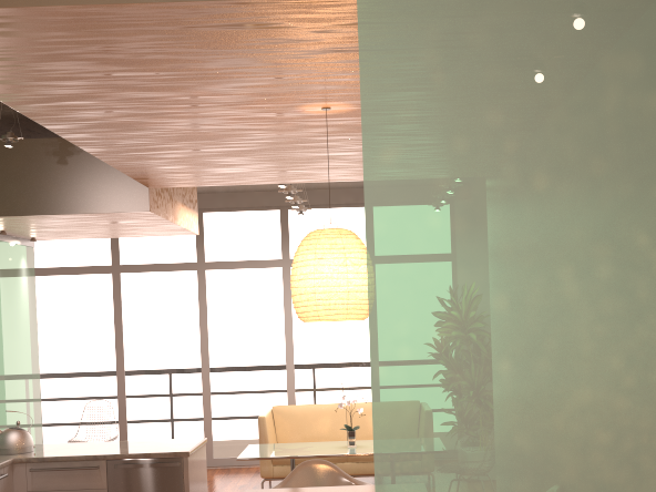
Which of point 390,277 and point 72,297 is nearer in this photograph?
point 390,277

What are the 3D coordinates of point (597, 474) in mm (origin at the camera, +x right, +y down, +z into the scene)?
(573, 485, 2019)

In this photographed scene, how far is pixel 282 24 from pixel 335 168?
11.0ft

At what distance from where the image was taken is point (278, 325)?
11.8m

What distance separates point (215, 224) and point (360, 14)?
9.90m

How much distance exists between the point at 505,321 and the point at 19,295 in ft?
25.7

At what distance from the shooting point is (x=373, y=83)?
2.10 metres

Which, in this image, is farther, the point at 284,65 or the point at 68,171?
the point at 68,171

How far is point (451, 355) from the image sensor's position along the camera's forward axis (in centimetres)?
205

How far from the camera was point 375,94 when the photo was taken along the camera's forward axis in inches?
82.4

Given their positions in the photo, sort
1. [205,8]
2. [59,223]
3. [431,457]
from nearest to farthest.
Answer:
[431,457]
[205,8]
[59,223]

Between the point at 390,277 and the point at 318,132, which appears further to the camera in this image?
the point at 318,132

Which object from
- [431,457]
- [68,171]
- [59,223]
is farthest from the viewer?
[59,223]

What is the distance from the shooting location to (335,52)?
384 centimetres

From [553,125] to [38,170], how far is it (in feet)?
19.9

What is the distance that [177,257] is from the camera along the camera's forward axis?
1189 cm

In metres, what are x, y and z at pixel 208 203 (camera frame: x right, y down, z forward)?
(-1.42, -0.50, 11.87)

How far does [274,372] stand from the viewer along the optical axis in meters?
11.7

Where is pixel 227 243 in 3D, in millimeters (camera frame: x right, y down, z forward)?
(-1198, -23, 11878)

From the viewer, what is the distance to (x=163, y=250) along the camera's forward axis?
11.9 meters

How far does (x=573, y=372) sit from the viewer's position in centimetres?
204

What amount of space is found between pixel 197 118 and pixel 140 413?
24.5ft

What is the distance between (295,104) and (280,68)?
2.26 feet
